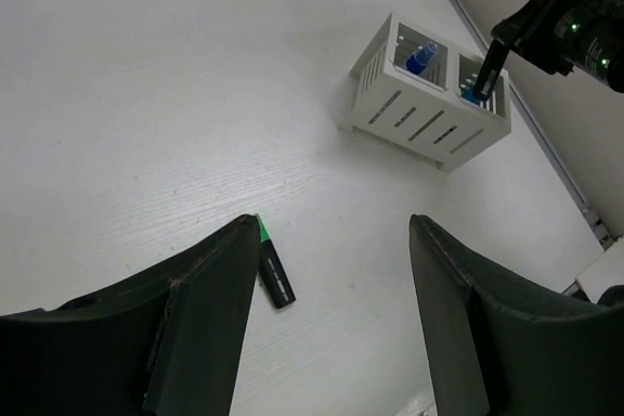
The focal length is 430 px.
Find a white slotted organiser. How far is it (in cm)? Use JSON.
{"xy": [419, 113], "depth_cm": 53.2}
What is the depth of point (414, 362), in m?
0.495
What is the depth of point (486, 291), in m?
0.078
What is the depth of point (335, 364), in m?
0.456
